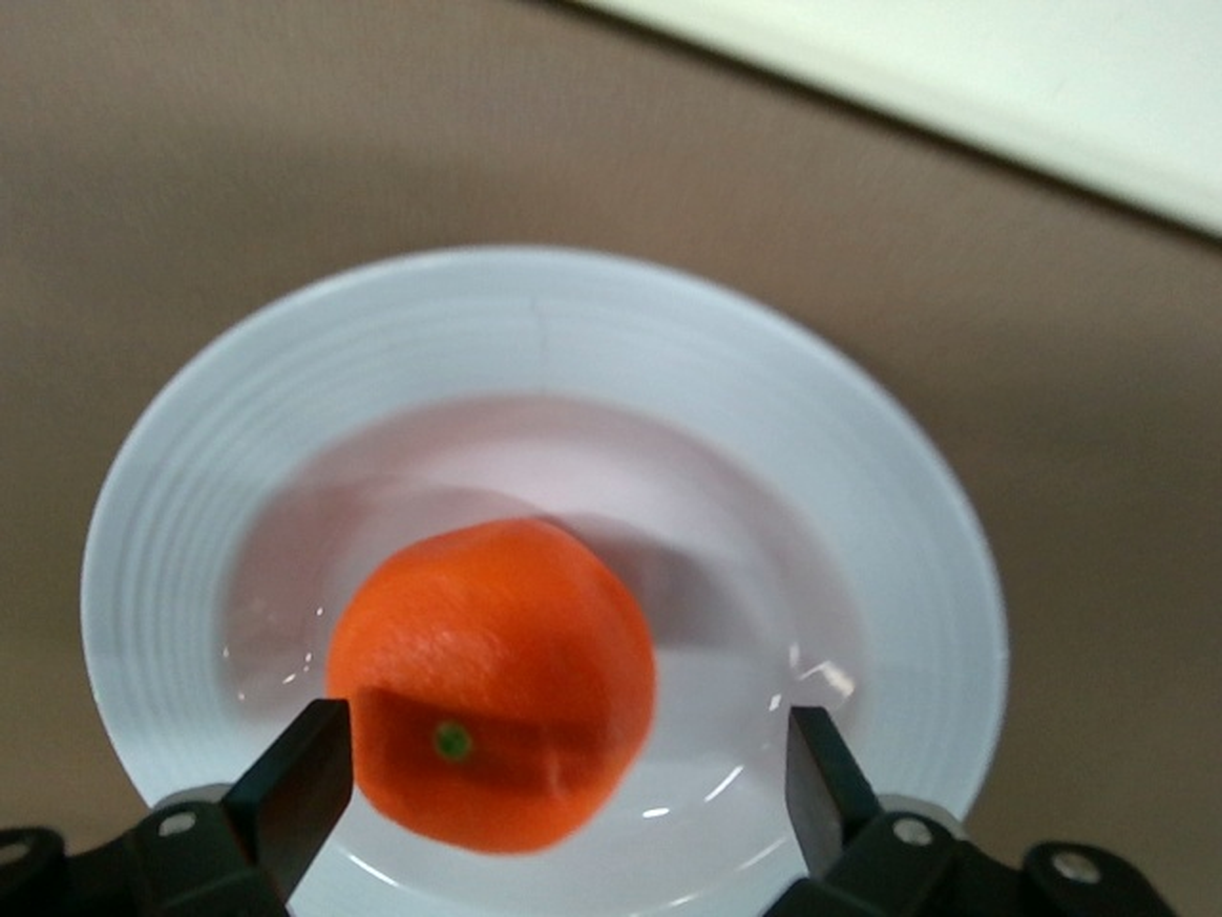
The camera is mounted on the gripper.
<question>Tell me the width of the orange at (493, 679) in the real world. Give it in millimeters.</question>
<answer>66 mm.</answer>
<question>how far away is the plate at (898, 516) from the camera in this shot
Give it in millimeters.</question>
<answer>162 mm.</answer>
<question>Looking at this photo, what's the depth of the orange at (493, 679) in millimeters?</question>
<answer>141 mm.</answer>
